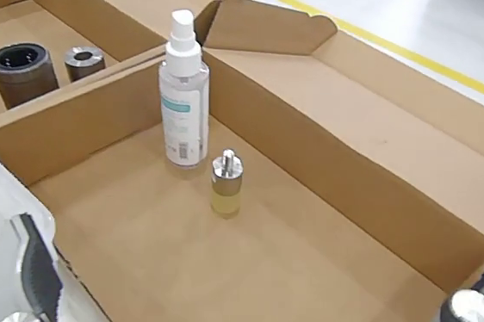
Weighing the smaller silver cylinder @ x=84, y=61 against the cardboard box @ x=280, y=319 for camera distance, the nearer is the cardboard box.
